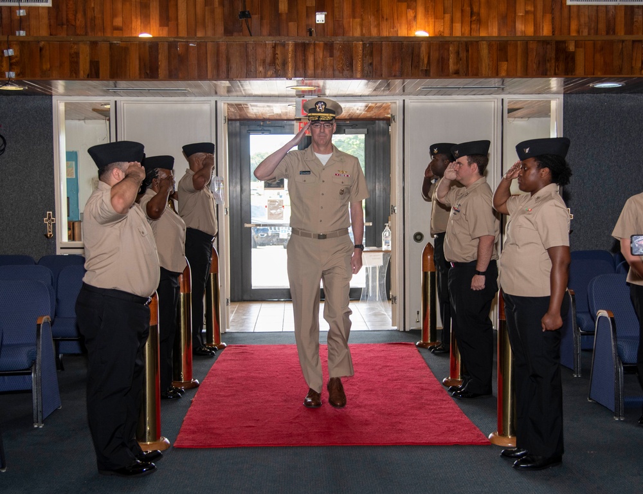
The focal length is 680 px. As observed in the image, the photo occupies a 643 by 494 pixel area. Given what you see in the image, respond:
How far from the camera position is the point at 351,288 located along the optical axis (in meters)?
9.77

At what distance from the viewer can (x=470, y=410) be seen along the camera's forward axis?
14.7ft

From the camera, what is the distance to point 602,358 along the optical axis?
4477 millimetres

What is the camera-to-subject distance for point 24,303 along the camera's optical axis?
455cm

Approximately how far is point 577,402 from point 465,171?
176 centimetres

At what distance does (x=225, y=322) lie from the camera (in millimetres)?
7453

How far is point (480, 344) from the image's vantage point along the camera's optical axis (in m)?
4.75

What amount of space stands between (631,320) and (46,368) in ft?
13.0

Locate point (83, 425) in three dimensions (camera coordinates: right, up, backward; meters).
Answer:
(-1.47, -1.10, -4.20)

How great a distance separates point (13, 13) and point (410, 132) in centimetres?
422

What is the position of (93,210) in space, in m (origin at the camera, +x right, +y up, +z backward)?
(-1.06, 0.17, -3.17)

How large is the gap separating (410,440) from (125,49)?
438 centimetres

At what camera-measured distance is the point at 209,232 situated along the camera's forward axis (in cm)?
610

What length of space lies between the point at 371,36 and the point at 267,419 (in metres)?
3.86

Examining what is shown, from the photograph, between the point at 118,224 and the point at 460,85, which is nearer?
the point at 118,224

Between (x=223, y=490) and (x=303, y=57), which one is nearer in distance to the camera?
(x=223, y=490)

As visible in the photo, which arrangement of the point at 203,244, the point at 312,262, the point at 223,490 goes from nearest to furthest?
the point at 223,490, the point at 312,262, the point at 203,244

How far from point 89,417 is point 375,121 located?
705cm

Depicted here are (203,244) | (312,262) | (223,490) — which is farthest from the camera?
(203,244)

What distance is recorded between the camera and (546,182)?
11.2 ft

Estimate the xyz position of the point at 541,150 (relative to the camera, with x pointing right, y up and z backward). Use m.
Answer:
(1.10, 0.49, -3.42)

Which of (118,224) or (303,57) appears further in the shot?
(303,57)

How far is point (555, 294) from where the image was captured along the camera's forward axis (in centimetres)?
322
